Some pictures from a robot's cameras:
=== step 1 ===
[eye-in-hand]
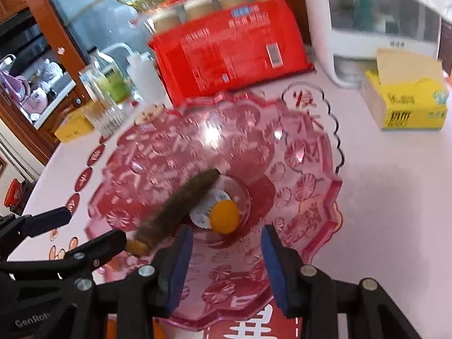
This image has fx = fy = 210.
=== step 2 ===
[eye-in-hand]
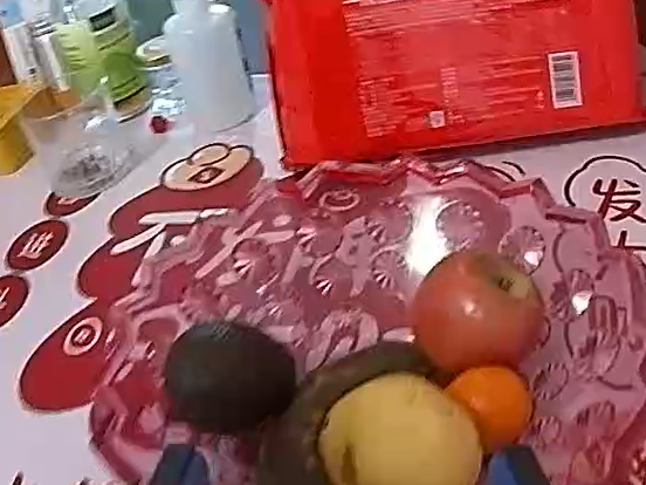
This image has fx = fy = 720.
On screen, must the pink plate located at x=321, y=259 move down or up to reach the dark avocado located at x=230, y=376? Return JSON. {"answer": "down"}
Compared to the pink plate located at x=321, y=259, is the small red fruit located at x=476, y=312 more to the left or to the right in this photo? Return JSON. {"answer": "right"}
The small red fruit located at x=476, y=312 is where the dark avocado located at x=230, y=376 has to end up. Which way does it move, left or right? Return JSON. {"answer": "right"}
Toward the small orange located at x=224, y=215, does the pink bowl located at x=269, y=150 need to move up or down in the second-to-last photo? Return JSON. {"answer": "down"}
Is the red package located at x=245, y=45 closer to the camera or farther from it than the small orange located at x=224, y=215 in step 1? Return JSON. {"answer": "farther"}
